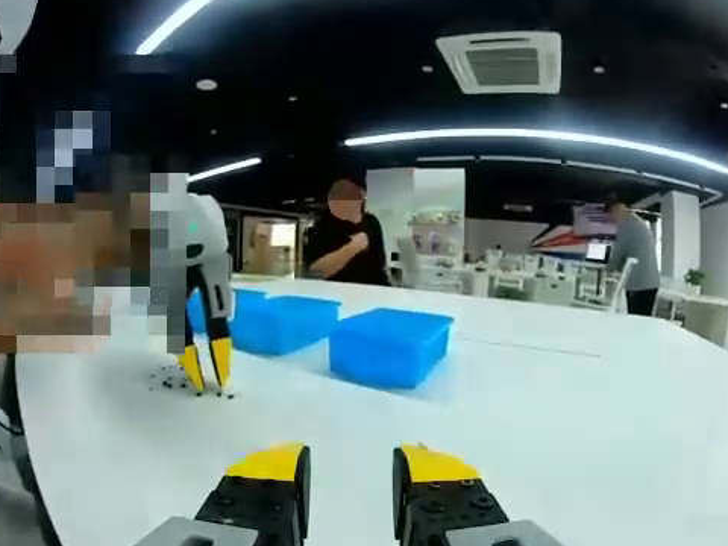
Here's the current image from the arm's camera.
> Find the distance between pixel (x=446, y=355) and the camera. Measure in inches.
About 17.3 in
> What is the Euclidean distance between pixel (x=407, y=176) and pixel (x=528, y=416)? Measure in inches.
About 198.9 in
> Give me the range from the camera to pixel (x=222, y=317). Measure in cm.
About 29.3 cm
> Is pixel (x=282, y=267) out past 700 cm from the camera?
No
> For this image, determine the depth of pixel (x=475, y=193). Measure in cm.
About 493.2 cm
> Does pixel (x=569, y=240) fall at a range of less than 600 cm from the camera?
Yes
